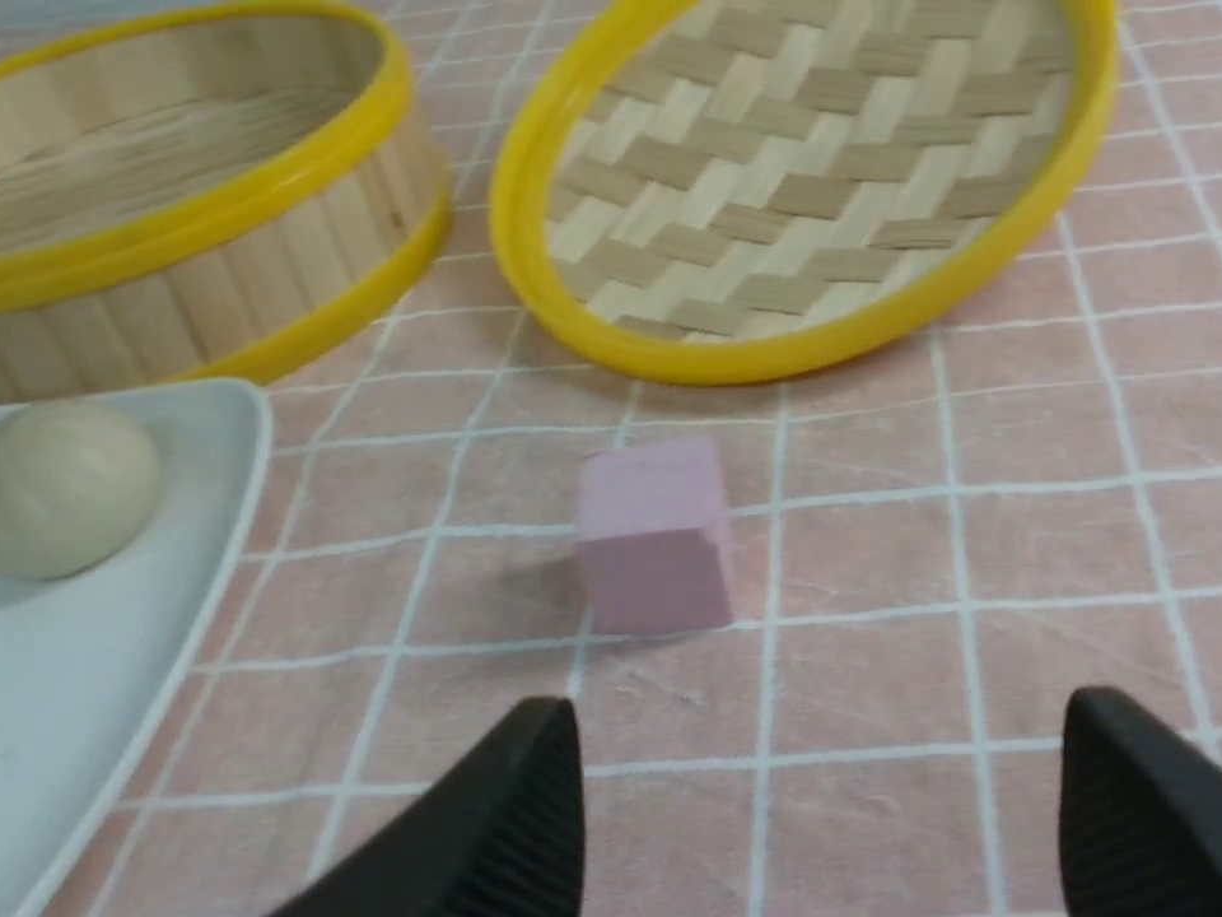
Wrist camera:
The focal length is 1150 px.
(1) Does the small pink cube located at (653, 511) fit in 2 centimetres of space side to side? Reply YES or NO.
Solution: NO
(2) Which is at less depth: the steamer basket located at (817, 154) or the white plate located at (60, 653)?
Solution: the white plate
